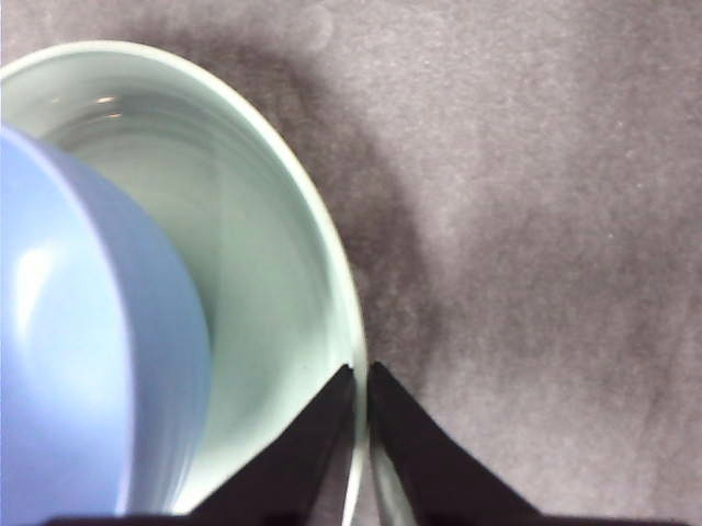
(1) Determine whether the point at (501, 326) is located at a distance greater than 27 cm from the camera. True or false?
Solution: False
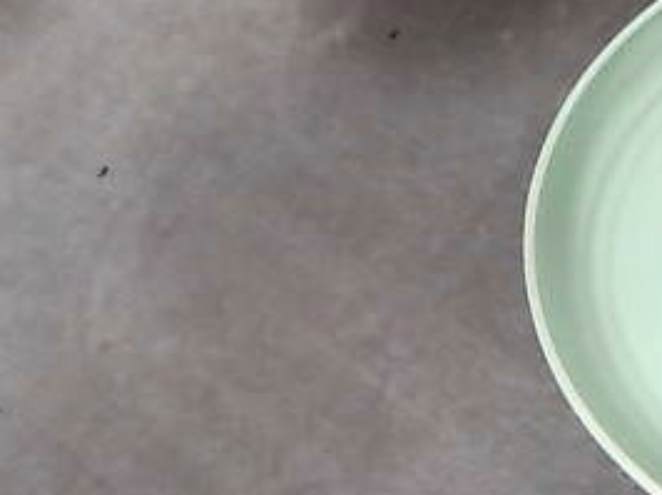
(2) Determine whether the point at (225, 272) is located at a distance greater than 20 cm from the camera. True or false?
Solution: True
